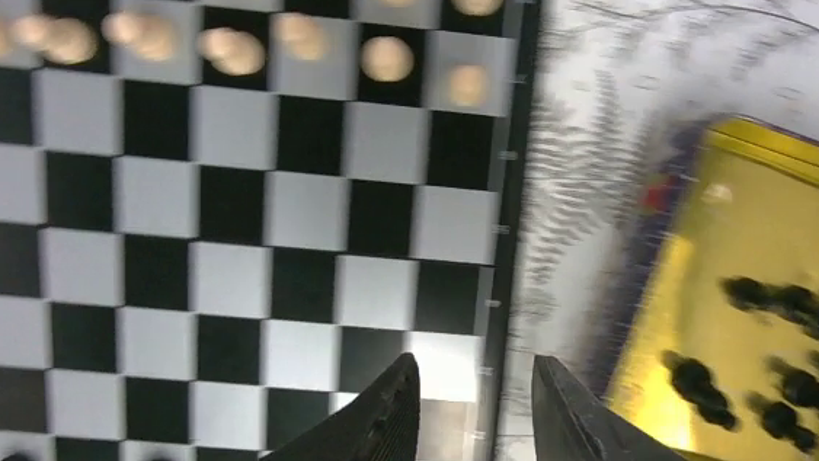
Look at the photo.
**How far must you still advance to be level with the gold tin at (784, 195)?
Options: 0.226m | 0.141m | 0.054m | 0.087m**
0.141m

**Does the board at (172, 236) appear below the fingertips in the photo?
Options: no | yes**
no

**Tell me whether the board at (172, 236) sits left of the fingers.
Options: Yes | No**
Yes

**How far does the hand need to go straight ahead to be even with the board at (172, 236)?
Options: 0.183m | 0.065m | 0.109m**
0.109m

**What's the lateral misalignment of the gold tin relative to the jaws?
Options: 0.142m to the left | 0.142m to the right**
0.142m to the right

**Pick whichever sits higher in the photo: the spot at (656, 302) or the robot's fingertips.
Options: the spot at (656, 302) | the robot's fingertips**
the spot at (656, 302)

